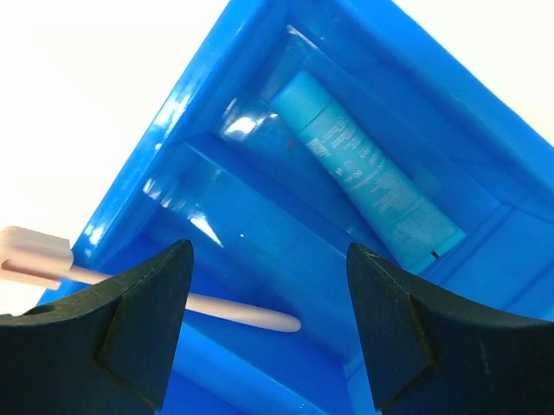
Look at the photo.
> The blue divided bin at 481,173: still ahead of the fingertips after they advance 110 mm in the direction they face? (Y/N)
N.
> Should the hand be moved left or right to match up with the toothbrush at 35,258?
Hmm, left.
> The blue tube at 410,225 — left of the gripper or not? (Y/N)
N.
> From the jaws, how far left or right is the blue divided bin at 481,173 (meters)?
Maybe 0.119 m right.
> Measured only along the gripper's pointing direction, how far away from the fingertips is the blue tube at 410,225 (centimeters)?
The blue tube at 410,225 is 4.4 cm ahead.
